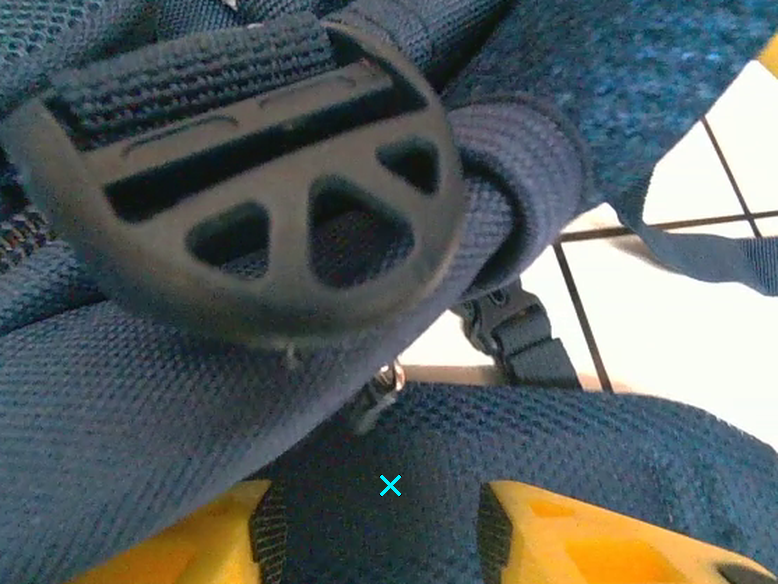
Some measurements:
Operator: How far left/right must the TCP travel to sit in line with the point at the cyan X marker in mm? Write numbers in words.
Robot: Two millimetres to the right
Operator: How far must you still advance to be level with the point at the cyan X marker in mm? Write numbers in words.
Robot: Twenty-five millimetres
